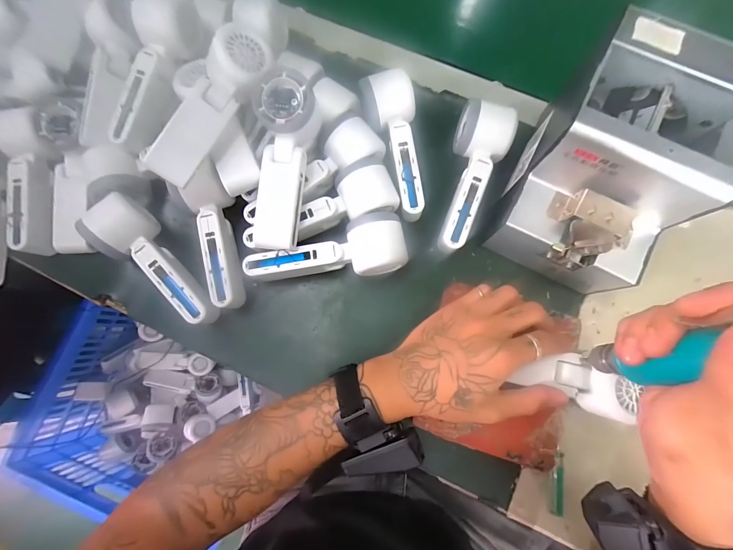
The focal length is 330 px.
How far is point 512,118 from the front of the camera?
340 millimetres

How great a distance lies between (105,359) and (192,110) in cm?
69.8

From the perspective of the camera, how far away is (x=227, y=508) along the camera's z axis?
0.266m

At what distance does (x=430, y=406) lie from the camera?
0.270 metres

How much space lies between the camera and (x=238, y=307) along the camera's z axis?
0.350m

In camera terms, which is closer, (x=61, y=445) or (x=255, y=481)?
(x=255, y=481)

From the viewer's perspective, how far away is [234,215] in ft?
1.259

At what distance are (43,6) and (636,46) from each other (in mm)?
555

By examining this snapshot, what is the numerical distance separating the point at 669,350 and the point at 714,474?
65mm

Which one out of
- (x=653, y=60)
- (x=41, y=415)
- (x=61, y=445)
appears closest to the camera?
(x=653, y=60)

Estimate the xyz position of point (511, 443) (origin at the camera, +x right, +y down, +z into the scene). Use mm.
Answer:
(133, 154, 303)

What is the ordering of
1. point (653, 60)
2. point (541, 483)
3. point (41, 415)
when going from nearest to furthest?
point (653, 60)
point (541, 483)
point (41, 415)

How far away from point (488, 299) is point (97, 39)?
1.525 ft

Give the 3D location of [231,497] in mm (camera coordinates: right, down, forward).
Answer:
(-108, 178, 265)

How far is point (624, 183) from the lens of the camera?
0.276m

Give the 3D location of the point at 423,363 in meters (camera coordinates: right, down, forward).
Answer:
(0.048, 0.074, 0.276)

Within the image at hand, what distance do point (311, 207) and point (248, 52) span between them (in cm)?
15.5

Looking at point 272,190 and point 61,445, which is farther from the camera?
point 61,445

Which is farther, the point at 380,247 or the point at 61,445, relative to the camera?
the point at 61,445

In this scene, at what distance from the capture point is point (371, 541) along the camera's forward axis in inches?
13.16

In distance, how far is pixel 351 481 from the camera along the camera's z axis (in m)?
0.441

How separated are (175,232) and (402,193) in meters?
0.267

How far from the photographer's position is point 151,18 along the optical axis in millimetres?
342
